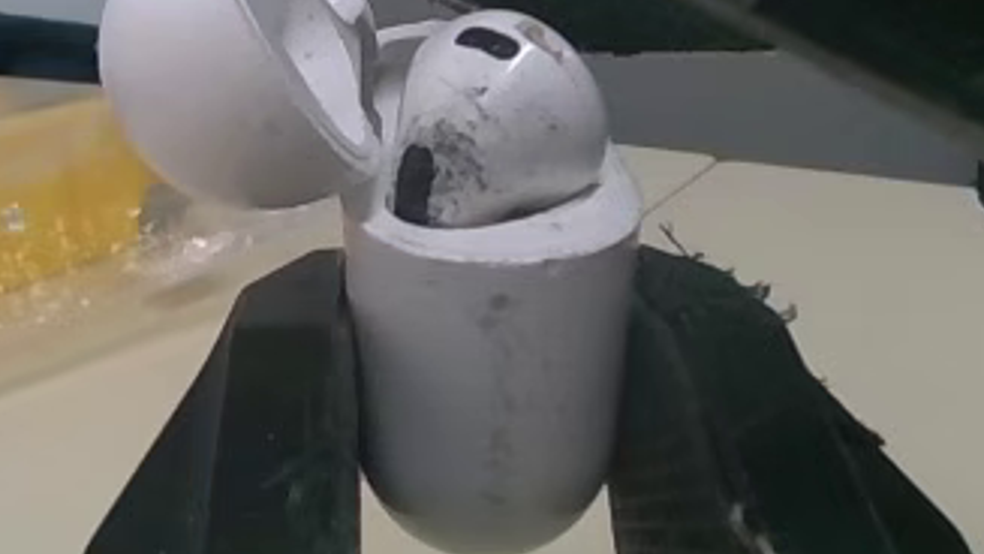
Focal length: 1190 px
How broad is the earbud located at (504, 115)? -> Roughly 1.3 cm.
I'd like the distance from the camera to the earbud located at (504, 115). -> Roughly 7.1 cm.
